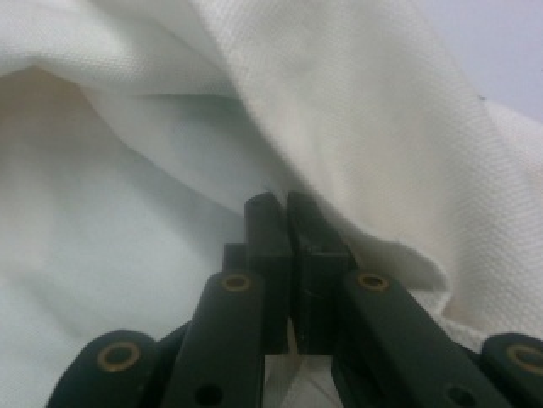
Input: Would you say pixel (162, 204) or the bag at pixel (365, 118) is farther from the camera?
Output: pixel (162, 204)
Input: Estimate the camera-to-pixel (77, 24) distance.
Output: 9.2 centimeters
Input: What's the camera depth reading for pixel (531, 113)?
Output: 14.7 centimeters
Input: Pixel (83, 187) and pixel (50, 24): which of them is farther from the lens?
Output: pixel (83, 187)
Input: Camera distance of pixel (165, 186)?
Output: 12.7 centimeters
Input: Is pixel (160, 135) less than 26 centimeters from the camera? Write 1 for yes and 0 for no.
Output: 1
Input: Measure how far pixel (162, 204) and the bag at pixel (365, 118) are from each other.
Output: 7.1 centimeters
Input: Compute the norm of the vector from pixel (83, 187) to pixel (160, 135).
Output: 3.5 centimeters
